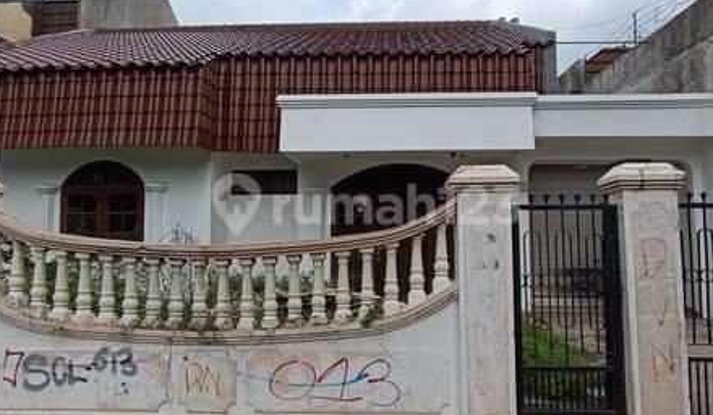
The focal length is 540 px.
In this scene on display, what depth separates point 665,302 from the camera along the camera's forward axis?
12.4 ft

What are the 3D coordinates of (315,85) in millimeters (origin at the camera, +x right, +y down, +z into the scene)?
(-633, -1898, 8385)

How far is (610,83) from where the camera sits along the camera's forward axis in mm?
12544

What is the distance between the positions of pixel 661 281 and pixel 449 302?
1.51 meters

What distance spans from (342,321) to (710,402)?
3610mm

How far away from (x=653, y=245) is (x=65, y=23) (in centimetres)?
1442

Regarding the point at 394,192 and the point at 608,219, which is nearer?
the point at 608,219

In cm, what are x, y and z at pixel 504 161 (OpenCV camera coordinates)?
(231, -72, 834)

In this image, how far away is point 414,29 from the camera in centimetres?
1260

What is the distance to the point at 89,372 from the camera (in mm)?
3887

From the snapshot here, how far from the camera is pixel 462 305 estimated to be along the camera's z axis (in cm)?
377

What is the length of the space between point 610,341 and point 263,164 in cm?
601

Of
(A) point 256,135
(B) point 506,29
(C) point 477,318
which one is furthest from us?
(B) point 506,29

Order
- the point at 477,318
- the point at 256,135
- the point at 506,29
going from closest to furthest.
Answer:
the point at 477,318 → the point at 256,135 → the point at 506,29

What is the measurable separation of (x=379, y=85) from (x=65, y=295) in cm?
561

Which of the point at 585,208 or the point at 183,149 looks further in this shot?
the point at 183,149

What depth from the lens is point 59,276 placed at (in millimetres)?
3913

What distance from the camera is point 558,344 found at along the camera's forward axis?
5.27 meters

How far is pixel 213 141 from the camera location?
795cm

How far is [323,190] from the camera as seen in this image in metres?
8.60

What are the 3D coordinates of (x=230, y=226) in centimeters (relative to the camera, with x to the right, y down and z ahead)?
(-196, 29, 853)

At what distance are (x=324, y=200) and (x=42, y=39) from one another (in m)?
7.70

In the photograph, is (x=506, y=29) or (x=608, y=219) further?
(x=506, y=29)
